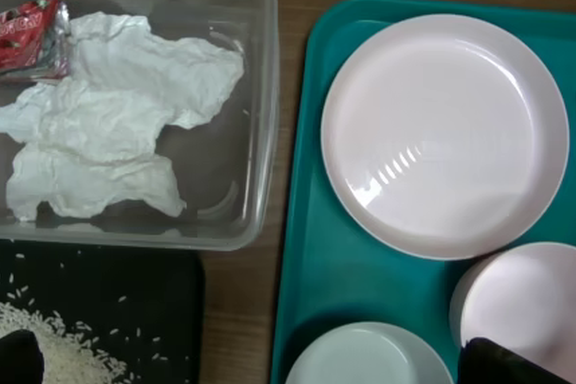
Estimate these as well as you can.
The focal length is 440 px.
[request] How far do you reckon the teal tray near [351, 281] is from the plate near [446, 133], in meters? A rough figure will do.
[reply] 0.14
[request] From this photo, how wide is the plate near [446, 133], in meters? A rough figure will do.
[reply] 0.19
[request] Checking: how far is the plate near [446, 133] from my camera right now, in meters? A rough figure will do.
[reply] 0.35
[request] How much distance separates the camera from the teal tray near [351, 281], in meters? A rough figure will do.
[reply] 0.35
